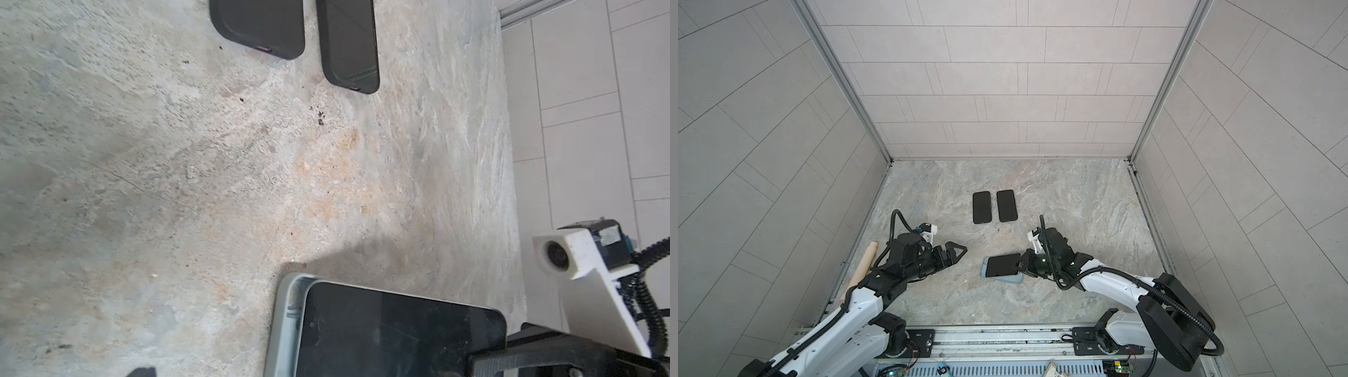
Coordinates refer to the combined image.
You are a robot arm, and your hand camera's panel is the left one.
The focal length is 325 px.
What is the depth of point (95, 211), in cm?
14.9
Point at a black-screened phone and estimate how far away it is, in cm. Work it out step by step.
Pixel: (382, 342)
Edges: (300, 336), (467, 360)
Apparent size = √((467 − 300)² + (360 − 336)²) = 169 px
Physical size ≈ 12.3 cm
Depth = focal length × physical size ÷ apparent size = 325 × 12.3 ÷ 169 = 23.7 cm
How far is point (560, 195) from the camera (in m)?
0.670
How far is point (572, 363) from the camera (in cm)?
21.2
